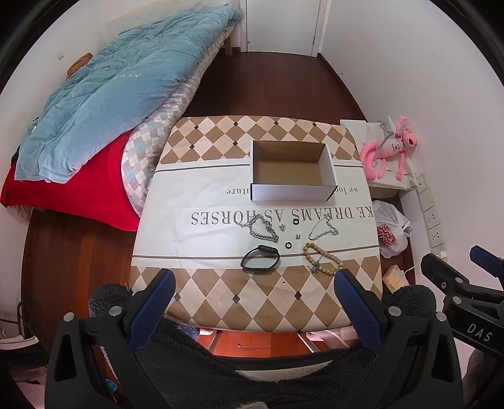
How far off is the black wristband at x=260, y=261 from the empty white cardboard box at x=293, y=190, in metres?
0.158
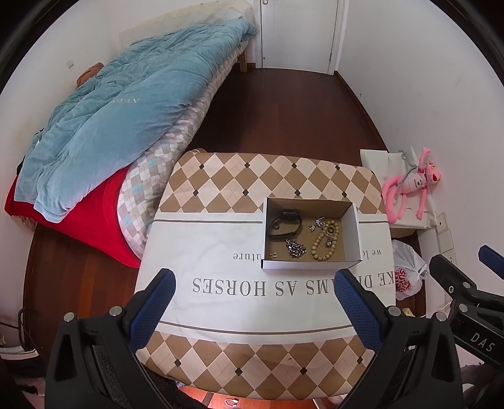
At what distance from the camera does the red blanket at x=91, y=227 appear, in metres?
0.440
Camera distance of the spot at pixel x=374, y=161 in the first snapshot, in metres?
0.822
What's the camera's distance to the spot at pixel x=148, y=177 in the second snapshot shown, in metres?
0.464
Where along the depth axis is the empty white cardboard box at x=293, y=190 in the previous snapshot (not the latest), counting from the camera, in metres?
0.387
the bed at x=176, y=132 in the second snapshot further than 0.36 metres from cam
yes
